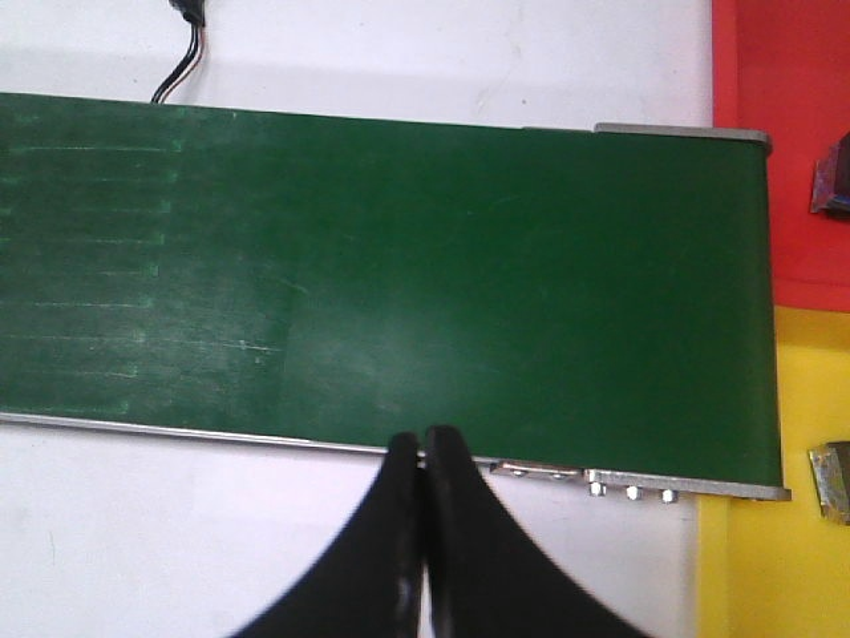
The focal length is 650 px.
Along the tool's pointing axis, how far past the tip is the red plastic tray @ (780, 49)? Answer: roughly 31.5 centimetres
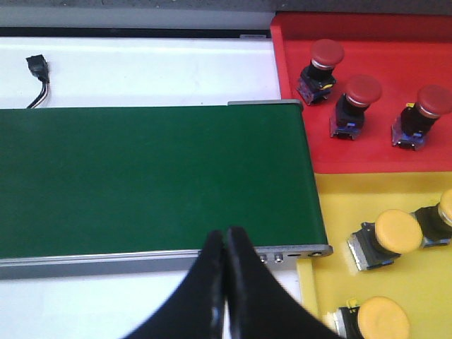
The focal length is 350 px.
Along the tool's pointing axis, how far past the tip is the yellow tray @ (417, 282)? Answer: roughly 18.4 centimetres
